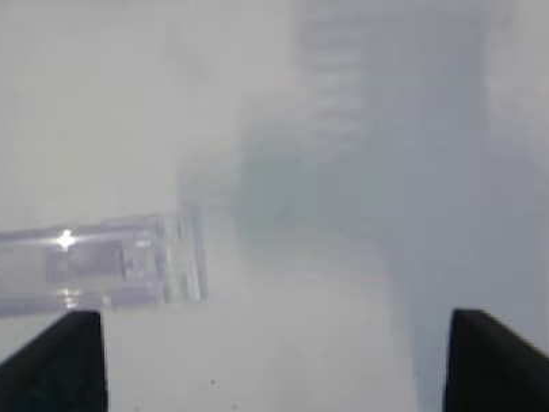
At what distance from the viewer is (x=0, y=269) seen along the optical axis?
26.3 centimetres

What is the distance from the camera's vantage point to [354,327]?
280mm

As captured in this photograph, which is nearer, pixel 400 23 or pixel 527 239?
pixel 400 23

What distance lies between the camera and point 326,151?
0.871 ft

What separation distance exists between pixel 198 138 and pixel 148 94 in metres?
0.025

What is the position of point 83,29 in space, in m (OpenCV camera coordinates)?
(-0.071, -0.066, 0.250)

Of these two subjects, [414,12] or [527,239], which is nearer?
[414,12]

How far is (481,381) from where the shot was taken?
0.103 metres

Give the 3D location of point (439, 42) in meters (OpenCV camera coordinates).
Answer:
(0.065, -0.064, 0.261)

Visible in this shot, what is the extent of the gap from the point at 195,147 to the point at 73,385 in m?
0.166

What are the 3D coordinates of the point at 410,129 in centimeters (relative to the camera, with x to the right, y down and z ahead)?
(5.5, -3.1, 26.7)

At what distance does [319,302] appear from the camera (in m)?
0.277

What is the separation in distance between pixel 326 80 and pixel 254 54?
0.030 metres

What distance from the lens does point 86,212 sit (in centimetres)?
26.2

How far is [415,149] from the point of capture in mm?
268

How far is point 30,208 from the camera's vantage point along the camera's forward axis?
260 mm

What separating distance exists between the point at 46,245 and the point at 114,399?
7.0 centimetres

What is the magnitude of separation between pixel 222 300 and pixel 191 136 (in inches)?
2.70

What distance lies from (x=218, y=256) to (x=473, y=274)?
0.108 metres

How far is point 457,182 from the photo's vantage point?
0.272 m
